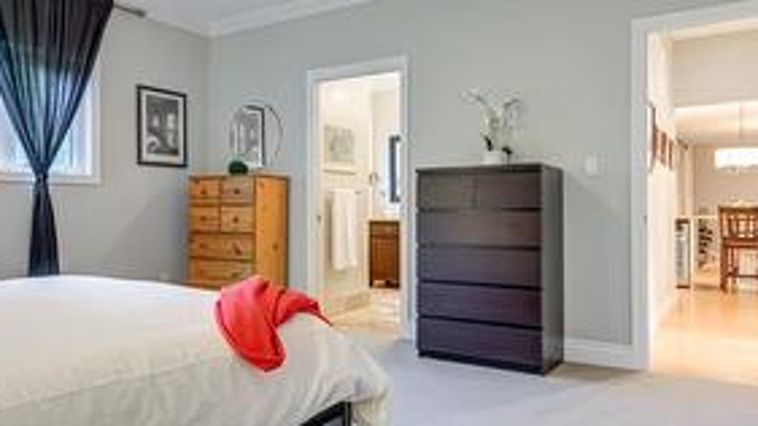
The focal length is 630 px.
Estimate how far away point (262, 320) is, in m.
1.729
